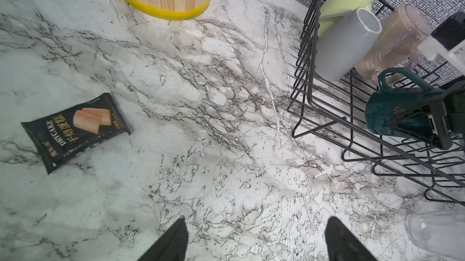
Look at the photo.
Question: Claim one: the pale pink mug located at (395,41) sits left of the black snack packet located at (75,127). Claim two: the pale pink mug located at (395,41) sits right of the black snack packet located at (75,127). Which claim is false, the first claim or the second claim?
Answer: the first claim

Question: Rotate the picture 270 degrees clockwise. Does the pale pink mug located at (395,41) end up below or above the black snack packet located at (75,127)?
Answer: above

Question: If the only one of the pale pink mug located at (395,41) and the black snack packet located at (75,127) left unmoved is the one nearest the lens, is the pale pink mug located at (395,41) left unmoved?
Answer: no

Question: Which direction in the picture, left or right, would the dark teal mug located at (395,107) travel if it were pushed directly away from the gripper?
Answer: right

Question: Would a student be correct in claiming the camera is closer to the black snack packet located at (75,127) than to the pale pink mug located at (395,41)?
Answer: yes

